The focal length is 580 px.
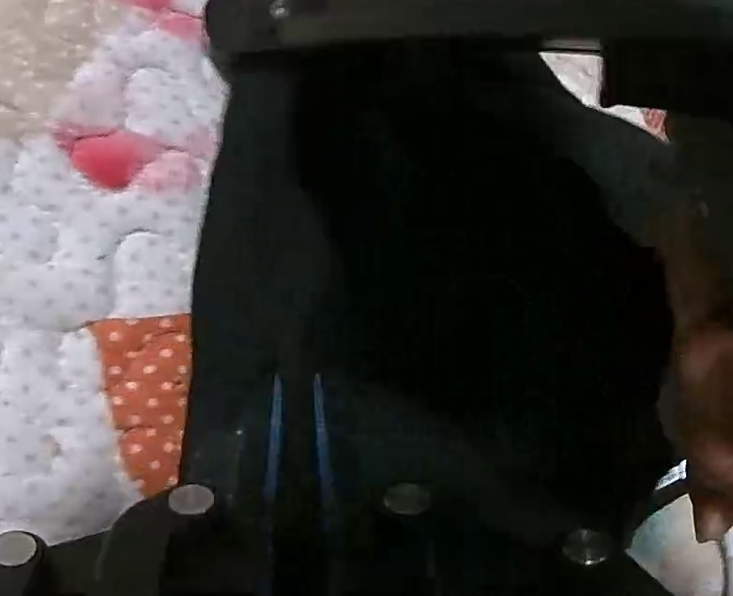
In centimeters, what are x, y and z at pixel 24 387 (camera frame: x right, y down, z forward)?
(-6.7, 2.0, 10.0)

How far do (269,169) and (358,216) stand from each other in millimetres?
27

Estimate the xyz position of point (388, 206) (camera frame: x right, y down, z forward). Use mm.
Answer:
(6, -25, 159)

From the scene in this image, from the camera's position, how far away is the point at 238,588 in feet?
0.233

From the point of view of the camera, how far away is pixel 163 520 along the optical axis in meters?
0.075

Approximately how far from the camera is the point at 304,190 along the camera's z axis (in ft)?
0.487

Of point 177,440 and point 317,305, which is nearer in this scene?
point 177,440

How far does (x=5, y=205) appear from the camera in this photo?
103 mm

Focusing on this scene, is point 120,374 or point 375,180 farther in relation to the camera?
point 375,180

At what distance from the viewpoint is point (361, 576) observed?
7.4 cm

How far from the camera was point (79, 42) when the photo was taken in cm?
12.1

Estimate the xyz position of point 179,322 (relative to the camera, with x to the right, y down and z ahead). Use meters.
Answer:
(-0.042, 0.006, 0.125)

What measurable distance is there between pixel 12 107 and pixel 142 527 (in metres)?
0.096

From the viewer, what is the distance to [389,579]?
0.240 feet

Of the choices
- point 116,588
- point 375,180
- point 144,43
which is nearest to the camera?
point 116,588

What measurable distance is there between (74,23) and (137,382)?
9.1cm

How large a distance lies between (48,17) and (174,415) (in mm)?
103

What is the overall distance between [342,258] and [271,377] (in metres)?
0.041

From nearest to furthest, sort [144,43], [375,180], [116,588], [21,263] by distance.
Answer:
[116,588], [21,263], [144,43], [375,180]

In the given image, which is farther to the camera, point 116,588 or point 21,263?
point 21,263

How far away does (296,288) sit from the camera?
0.142m

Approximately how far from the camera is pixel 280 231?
0.468ft

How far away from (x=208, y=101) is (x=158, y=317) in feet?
0.198
